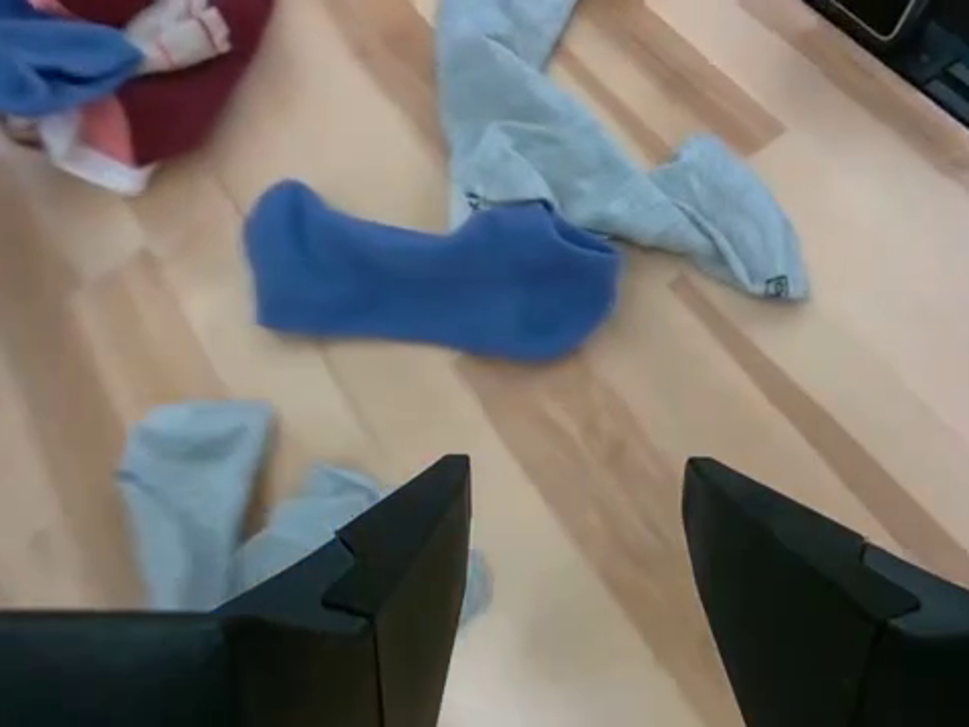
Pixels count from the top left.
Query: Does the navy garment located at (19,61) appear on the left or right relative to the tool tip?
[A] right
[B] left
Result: B
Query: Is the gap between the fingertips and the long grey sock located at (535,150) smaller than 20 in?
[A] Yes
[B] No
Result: A
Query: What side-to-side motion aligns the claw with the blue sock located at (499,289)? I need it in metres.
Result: left 0.019 m
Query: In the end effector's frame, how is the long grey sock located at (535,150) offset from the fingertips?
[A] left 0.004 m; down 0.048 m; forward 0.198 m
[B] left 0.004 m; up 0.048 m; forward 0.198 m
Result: B
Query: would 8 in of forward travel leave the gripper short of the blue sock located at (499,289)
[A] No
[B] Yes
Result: A
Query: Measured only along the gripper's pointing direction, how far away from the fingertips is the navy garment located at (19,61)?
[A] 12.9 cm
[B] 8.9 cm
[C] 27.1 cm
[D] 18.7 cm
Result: D
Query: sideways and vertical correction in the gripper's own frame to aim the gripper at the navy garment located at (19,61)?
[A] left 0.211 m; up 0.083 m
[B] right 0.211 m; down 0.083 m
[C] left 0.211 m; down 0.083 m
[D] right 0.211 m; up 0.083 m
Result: A
